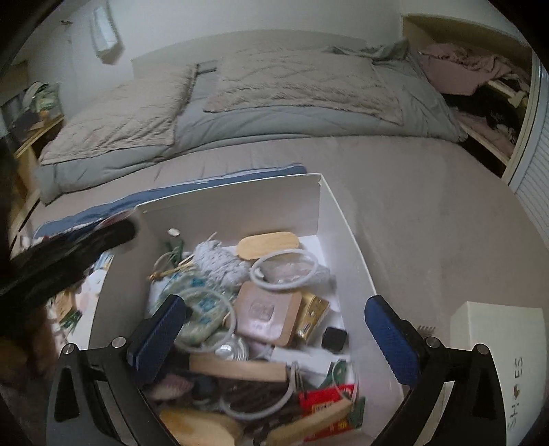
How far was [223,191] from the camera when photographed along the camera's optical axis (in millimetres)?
262

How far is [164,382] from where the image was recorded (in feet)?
0.460

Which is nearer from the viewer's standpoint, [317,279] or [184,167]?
[317,279]

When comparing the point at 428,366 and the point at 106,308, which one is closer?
the point at 428,366

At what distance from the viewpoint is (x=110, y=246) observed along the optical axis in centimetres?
12.1

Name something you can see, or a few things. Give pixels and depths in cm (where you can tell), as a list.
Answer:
- wooden oval lid [268, 244]: 30.3 cm
- white plastic ring [285, 268]
- red packet [326, 401]: 16.1 cm

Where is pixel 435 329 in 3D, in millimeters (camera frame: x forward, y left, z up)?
(223, -234, -137)

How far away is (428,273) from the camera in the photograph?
283mm

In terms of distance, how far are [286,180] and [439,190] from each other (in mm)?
435

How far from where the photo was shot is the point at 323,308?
222 mm

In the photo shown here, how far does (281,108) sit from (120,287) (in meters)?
0.627

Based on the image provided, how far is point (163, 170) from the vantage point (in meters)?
0.557

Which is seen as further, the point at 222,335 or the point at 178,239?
the point at 178,239

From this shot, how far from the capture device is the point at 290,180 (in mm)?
258

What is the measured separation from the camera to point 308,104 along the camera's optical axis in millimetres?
571

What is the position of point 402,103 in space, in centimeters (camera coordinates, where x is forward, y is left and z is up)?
(57.1, -47.0, 49.4)

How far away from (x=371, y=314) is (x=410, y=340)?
0.035 meters

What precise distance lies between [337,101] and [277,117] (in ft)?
0.684
